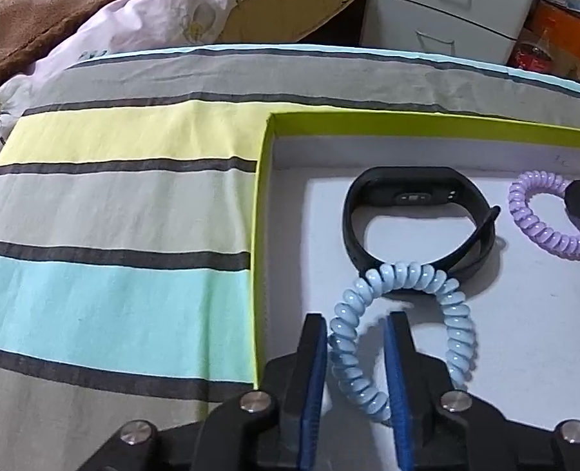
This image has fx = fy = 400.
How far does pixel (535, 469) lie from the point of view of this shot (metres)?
approximately 0.056 m

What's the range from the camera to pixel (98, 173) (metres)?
approximately 0.182 m

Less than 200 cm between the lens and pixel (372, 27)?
yep

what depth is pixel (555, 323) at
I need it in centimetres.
approximately 13.6 cm

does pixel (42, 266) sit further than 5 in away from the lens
yep

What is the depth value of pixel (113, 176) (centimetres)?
approximately 18.0 cm

